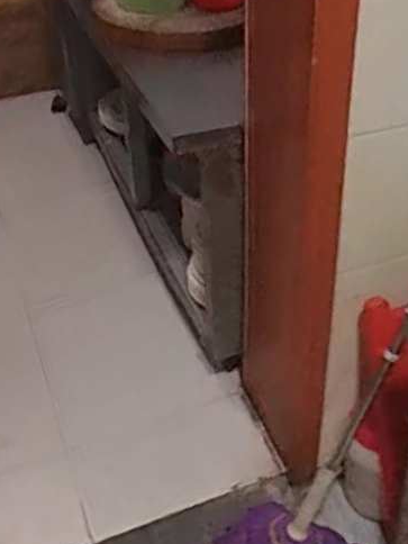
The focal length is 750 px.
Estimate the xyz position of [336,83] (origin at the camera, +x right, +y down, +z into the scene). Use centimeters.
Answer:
(23.3, -33.1, 128.3)

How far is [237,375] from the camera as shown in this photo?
200.2cm

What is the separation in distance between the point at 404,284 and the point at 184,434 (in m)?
0.807

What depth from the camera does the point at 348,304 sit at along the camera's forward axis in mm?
1540

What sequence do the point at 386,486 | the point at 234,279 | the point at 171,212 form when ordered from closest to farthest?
the point at 386,486 < the point at 234,279 < the point at 171,212

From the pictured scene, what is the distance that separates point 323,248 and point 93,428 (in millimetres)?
834

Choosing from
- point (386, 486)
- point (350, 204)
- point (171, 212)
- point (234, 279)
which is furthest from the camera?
point (171, 212)

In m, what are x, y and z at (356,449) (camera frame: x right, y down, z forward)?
(0.335, 0.386, 1.637)

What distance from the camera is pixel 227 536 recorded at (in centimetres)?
167.8

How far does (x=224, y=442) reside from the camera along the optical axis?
6.674ft

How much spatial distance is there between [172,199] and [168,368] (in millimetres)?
572

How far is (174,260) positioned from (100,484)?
700 millimetres

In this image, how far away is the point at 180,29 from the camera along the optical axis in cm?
221.0

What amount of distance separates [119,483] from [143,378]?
288 mm

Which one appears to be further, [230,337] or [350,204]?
[230,337]

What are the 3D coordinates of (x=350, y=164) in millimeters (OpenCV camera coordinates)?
(269, -198, 1348)

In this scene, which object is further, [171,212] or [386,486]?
[171,212]

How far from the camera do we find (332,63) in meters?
1.235

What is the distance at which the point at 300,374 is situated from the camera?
76.27 inches

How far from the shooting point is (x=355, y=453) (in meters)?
1.640

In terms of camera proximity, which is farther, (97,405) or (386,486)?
(97,405)

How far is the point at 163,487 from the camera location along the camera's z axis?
2067 mm

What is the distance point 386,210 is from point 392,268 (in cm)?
14.2
